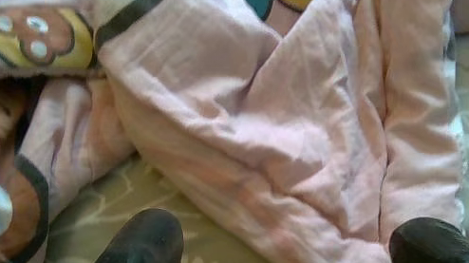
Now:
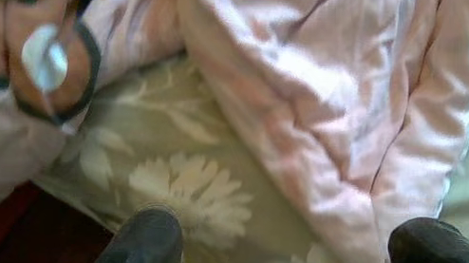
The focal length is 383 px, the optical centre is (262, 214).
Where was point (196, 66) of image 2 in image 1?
[151, 164]
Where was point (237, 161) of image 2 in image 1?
[224, 250]
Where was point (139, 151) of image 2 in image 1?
out of view
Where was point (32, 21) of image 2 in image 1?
out of view
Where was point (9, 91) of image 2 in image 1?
out of view
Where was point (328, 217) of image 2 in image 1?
out of view
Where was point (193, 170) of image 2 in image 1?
out of view
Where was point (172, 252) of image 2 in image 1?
on the gripper
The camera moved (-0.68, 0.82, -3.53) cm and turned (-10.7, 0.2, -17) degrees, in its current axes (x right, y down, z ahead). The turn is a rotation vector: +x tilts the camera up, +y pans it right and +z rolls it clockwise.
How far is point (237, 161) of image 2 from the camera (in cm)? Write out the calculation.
In image 1: (224, 250)
Lens distortion: small
With the camera's turn undone = (224, 250) rotated by (10.7, -0.2, 17) degrees = (224, 166)
Parallax in x = 224 - 237 = -13 px
Pixels from centre = 224 - 262 = -38 px
Depth = (focal length * move right - pixels from centre * move ahead) / parallax = (383 * (-0.68) - (-38) * (-3.53)) / (-13) = (-260.44 - 134.14) / (-13) = -394.58 / (-13) = 30.4 cm
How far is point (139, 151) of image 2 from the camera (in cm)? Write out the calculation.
In image 1: out of view, so can't triangulate
Depth by eye ≈ 30.8 cm
